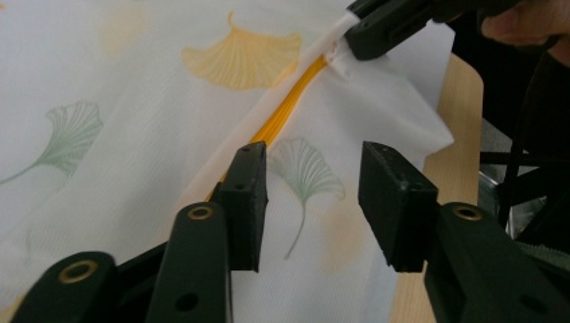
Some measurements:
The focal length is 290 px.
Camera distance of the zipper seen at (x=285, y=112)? about 0.185 metres
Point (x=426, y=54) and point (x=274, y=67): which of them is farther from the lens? point (x=426, y=54)
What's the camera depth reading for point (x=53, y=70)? about 0.151 metres
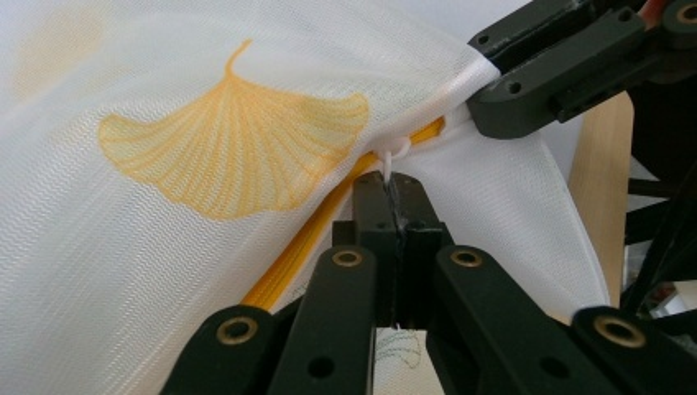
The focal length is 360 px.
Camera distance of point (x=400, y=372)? about 0.118 metres
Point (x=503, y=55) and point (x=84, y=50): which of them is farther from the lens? point (x=84, y=50)
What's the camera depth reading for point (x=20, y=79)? about 0.114 metres
